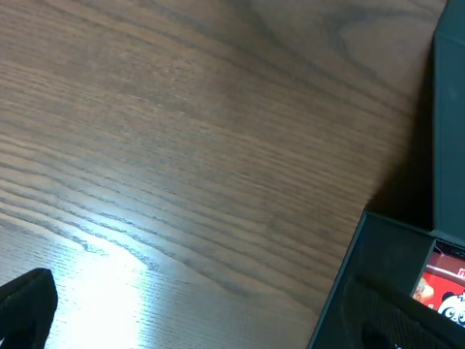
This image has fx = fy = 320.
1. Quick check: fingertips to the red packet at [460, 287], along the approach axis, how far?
90 mm
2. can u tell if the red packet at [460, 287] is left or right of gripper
right
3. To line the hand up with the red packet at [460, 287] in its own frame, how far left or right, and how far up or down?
right: 184 mm, down: 94 mm
